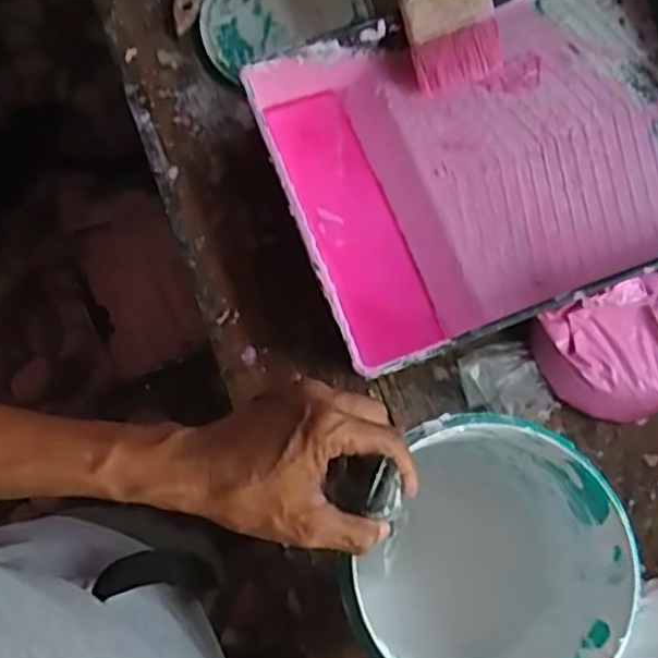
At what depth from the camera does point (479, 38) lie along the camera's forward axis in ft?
2.017

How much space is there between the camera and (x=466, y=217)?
61.0 cm

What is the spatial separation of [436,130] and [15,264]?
108.6cm

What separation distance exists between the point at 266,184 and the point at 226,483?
0.343 metres

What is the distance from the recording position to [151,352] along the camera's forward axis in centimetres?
151.3

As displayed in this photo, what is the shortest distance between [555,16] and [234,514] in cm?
52.8

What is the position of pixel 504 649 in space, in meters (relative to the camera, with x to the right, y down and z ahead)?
(0.121, 0.223, 0.513)

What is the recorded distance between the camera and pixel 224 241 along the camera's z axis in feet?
2.083

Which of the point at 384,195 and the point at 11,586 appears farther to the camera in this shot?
the point at 384,195

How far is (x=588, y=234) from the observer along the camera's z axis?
595mm

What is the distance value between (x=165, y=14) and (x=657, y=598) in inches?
26.07

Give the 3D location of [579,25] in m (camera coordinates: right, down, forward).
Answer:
(0.218, -0.267, 0.644)

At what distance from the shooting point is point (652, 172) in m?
0.601

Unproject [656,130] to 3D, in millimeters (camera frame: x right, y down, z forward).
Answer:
(269, -165, 611)

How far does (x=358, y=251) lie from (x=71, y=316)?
1.024 m

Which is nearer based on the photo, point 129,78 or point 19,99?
point 129,78

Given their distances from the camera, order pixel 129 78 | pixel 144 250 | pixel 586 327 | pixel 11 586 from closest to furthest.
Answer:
1. pixel 11 586
2. pixel 586 327
3. pixel 129 78
4. pixel 144 250

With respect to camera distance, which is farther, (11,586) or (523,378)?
(523,378)

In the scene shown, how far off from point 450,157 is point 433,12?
119 mm

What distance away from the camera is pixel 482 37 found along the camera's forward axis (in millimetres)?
615

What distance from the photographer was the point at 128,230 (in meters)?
1.461

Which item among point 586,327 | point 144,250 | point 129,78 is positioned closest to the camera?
point 586,327

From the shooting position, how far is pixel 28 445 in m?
0.342
